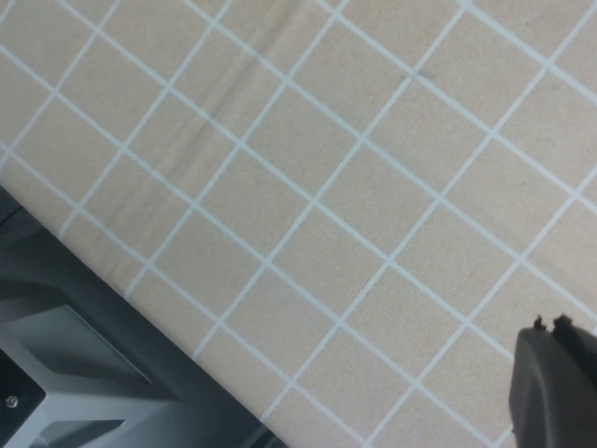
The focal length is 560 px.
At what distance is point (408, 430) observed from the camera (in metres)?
0.280

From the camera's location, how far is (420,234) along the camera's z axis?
0.277m

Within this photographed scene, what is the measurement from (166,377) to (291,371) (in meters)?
0.312

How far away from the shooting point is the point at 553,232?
26.6 cm

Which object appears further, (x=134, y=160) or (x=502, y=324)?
(x=134, y=160)

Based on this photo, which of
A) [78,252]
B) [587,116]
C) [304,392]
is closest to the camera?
[587,116]

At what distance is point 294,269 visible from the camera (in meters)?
0.289

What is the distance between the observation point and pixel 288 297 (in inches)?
11.42

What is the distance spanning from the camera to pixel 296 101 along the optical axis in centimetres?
28.8

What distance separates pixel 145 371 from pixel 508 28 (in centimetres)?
44.2

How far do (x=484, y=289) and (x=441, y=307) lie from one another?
0.022 m

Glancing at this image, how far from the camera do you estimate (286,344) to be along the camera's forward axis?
0.953 ft

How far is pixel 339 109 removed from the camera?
0.284 metres

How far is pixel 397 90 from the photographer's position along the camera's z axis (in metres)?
0.279

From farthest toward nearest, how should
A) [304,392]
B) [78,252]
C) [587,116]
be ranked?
[78,252] > [304,392] > [587,116]

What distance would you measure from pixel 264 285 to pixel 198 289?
0.035m

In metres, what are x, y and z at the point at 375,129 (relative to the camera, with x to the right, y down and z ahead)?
(0.038, -0.047, 0.281)

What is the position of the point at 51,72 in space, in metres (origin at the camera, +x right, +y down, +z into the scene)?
(-0.132, -0.081, 0.312)

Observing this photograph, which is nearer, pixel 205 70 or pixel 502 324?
pixel 502 324

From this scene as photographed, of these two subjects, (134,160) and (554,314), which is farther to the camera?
(134,160)

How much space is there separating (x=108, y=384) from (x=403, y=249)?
0.877 feet

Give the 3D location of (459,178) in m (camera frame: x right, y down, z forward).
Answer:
(0.079, -0.022, 0.274)

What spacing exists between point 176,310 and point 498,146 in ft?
0.603
